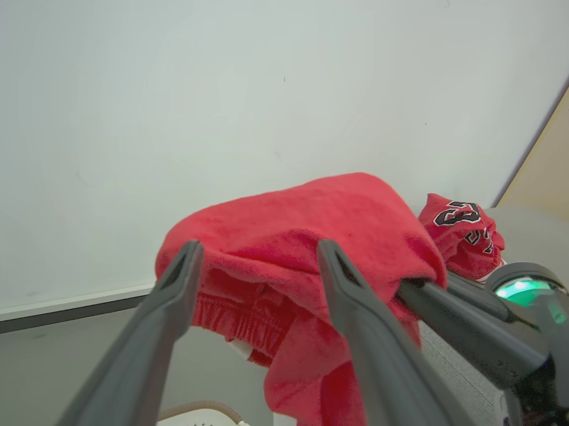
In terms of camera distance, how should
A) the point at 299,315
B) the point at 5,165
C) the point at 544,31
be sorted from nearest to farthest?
1. the point at 299,315
2. the point at 5,165
3. the point at 544,31

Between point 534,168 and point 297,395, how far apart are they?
5.633ft

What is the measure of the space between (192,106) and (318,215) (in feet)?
1.765

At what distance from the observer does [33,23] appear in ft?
1.289

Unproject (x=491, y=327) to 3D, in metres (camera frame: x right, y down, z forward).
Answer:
(0.085, 0.047, 0.123)

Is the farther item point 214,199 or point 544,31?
point 544,31

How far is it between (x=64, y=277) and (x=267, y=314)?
68.2 centimetres

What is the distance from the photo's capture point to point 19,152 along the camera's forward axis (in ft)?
1.485

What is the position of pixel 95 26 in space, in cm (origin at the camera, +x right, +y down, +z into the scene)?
(-30.4, -30.3, 43.7)

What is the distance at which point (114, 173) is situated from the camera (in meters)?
0.556

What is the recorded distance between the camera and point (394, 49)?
77.6 centimetres

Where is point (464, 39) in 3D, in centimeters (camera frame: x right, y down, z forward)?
(51.9, -50.2, 89.1)

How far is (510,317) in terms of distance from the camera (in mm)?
136

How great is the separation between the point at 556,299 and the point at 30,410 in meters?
0.768

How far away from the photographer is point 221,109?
616mm

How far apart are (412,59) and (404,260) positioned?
86.7 centimetres

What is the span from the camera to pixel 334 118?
78.7 cm

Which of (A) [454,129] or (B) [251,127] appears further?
(A) [454,129]

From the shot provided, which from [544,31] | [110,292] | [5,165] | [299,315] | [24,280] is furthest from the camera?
[544,31]

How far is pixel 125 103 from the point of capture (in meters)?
0.511

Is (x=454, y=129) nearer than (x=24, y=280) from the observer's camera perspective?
No

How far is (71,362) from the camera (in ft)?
1.844

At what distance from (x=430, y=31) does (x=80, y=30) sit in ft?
2.697
